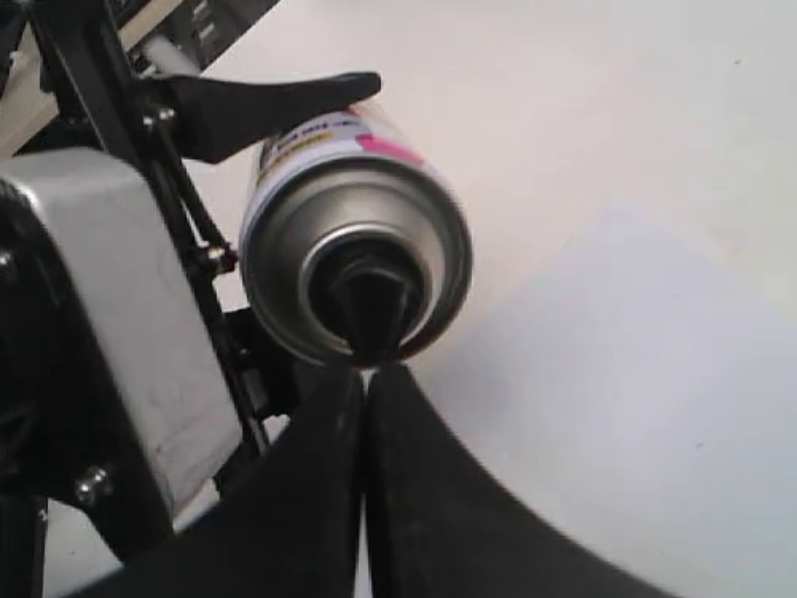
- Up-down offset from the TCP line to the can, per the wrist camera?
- Up: 1.3 centimeters.
